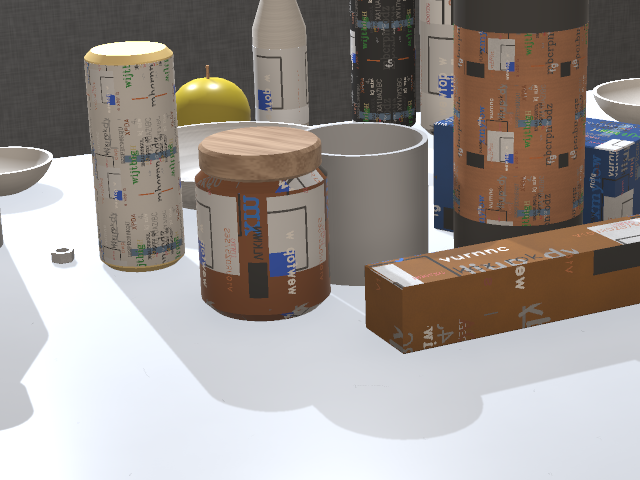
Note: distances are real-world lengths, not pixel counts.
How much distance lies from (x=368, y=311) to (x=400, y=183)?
95mm

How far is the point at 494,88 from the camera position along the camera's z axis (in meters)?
0.82

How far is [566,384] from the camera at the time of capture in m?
0.73

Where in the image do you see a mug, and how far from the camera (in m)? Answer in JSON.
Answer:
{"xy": [374, 195], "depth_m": 0.856}

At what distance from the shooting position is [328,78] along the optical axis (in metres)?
4.10

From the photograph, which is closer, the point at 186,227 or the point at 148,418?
the point at 148,418

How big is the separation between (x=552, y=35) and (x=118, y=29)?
3.10m

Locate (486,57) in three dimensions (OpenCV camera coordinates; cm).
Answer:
(9.2, -10.1, 81.9)

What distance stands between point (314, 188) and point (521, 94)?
0.413ft

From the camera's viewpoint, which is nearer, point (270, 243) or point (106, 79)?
point (270, 243)

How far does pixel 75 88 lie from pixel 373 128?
2.97m

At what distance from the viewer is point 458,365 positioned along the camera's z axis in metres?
0.76

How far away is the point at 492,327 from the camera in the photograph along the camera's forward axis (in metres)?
0.79

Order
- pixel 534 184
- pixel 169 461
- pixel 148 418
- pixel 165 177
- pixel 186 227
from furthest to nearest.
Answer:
pixel 186 227 → pixel 165 177 → pixel 534 184 → pixel 148 418 → pixel 169 461

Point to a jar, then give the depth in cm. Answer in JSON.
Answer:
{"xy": [263, 223], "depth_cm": 79.8}

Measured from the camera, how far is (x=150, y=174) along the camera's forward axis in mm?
886

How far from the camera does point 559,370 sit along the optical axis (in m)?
0.75

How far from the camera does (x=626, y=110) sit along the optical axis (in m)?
1.18

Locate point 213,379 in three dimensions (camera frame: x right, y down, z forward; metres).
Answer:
(-0.054, 0.070, 0.748)
